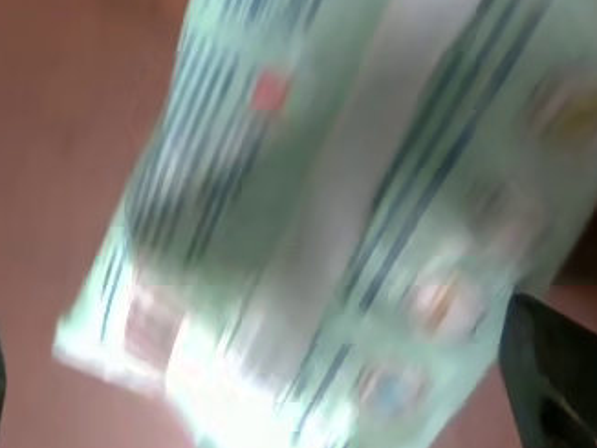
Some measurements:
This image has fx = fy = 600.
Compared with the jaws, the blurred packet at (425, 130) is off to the right.
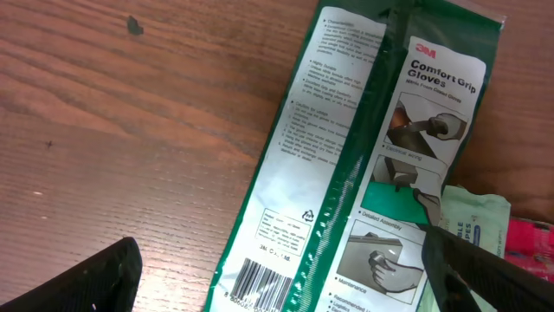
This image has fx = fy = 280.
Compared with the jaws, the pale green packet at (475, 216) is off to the right.
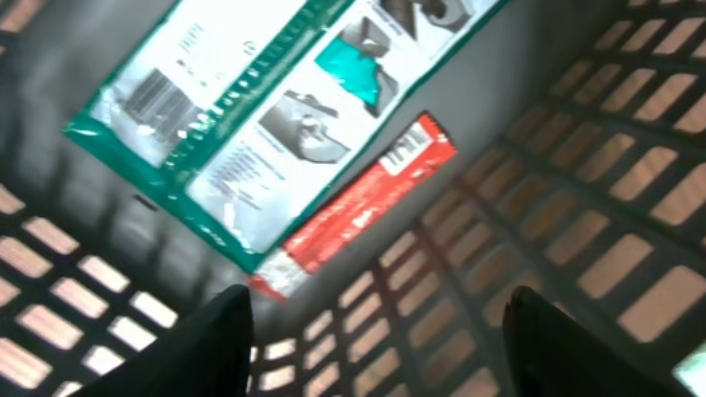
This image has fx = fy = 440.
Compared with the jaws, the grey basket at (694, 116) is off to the right.
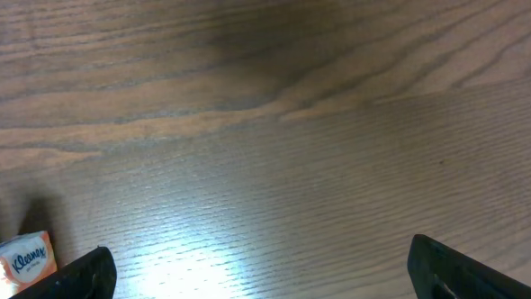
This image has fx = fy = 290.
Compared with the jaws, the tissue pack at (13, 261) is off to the left.
